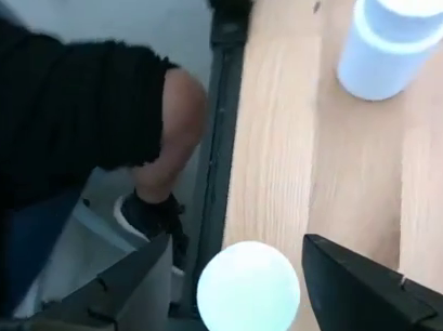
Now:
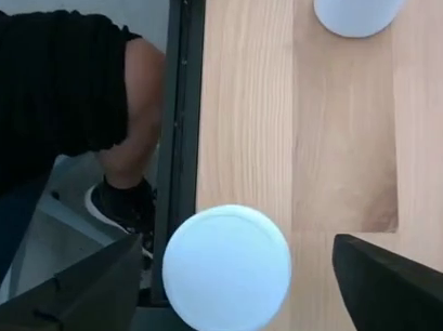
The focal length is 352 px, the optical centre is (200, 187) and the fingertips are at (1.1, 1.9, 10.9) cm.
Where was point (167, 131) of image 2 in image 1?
[203, 167]
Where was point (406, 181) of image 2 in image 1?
[409, 230]
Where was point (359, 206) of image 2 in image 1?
[365, 247]
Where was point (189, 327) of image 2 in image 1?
out of view
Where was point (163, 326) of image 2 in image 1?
out of view
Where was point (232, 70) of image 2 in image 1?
[262, 121]
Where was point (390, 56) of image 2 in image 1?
[401, 119]
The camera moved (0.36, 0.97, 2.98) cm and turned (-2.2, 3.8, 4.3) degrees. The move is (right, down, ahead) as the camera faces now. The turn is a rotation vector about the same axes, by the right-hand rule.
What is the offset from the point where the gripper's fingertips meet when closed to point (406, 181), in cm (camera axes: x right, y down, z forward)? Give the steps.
Same point in image 1: (409, 230)
Lens distortion: small
Without the rotation = (409, 230) rotated by (2.2, -3.8, -4.3) degrees = (380, 201)
Parallax in x = 380 - 406 = -26 px
Pixels from centre = 380 - 200 = 180 px
Depth = (focal length * move right - pixels from centre * move ahead) / parallax = (352 * 0.36 - 180 * 2.98) / (-26) = (126.72 - 536.4) / (-26) = -409.68 / (-26) = 15.8 cm
Right of the camera = (x - centre x) * depth / focal length = (406 - 200) * 15.8 / 352 = 9.2 cm
Down from the camera = (y - centre y) * depth / focal length = (181 - 187) * 15.8 / 352 = -0.3 cm
Offset = (right, down, depth) - fingertips = (9.2, -0.3, 15.8) - (1.1, 1.9, 10.9) = (8.1, -2.2, 4.9) cm
Between the fingers? no
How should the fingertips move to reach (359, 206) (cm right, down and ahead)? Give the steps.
Same point in image 1: (365, 247)
Lens distortion: small
Without the rotation = (365, 247) rotated by (2.2, -3.8, -4.3) degrees = (340, 220)
Parallax in x = 340 - 359 = -19 px
Pixels from centre = 340 - 200 = 140 px
Depth = (focal length * move right - pixels from centre * move ahead) / parallax = (352 * 0.36 - 140 * 2.98) / (-19) = (126.72 - 417.2) / (-19) = -290.48 / (-19) = 15.3 cm
Right of the camera = (x - centre x) * depth / focal length = (359 - 200) * 15.3 / 352 = 6.9 cm
Down from the camera = (y - centre y) * depth / focal length = (206 - 187) * 15.3 / 352 = 0.8 cm
Offset = (right, down, depth) - fingertips = (6.9, 0.8, 15.3) - (1.1, 1.9, 10.9) = (5.8, -1.1, 4.4) cm
Between the fingers? no
